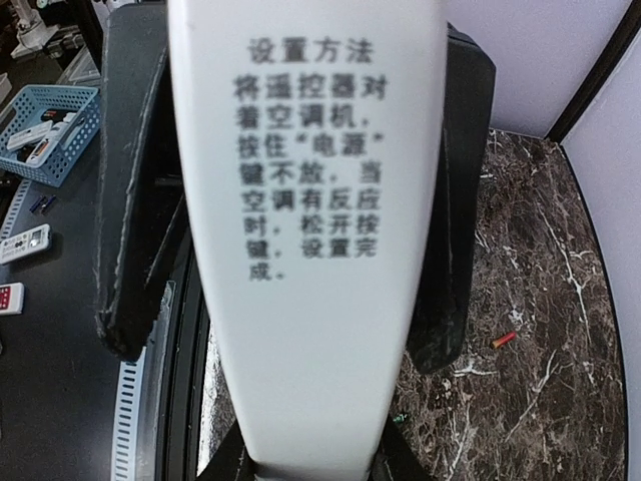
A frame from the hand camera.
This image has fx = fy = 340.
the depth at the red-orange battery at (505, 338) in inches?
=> 17.4
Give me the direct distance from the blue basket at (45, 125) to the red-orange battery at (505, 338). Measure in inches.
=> 39.2
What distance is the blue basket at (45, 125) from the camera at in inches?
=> 23.2
